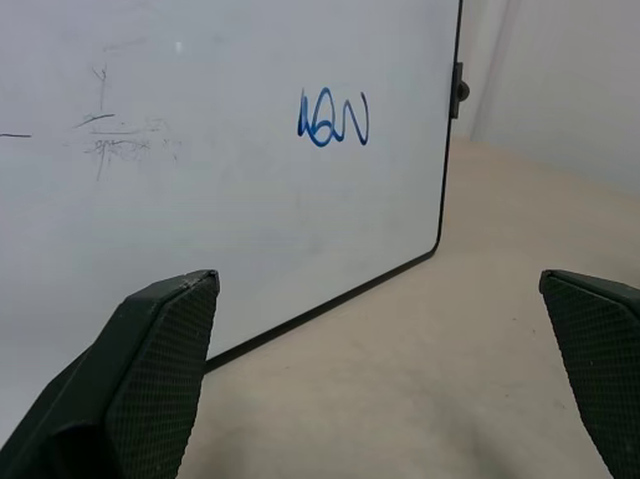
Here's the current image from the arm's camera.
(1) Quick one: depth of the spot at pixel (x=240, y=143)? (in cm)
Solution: 17.4 cm
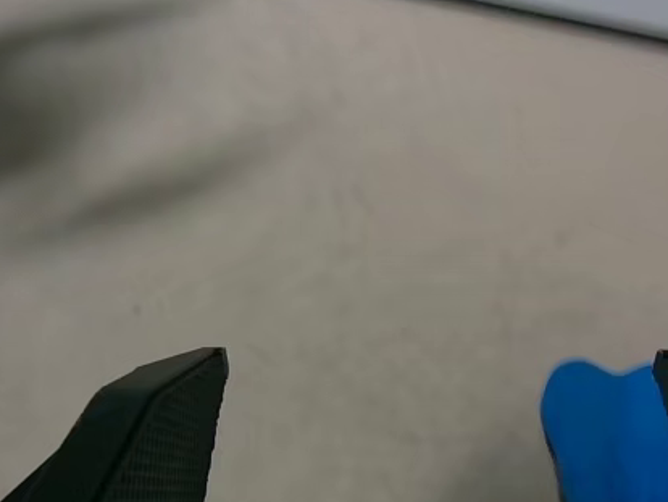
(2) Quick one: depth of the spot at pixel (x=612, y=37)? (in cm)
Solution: 22.7 cm
